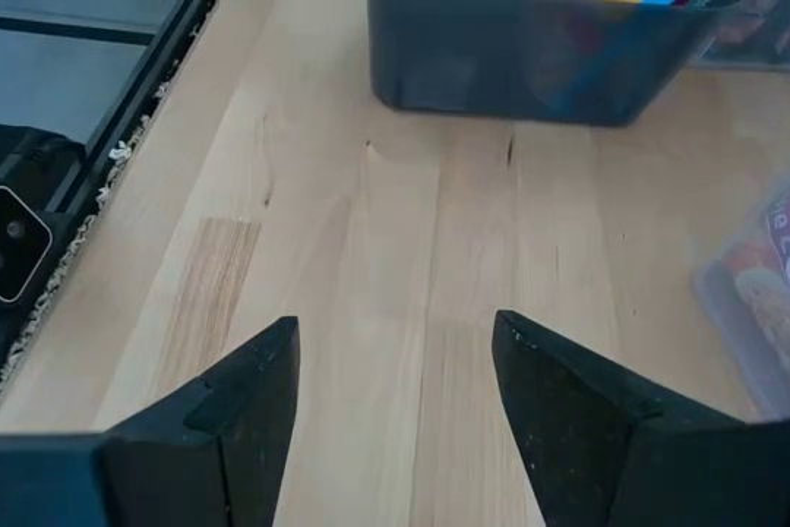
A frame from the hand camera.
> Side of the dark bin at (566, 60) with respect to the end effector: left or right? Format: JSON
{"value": "right"}
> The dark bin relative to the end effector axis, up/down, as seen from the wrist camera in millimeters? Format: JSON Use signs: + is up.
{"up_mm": 68}
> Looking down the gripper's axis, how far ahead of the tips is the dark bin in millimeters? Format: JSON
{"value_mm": 190}
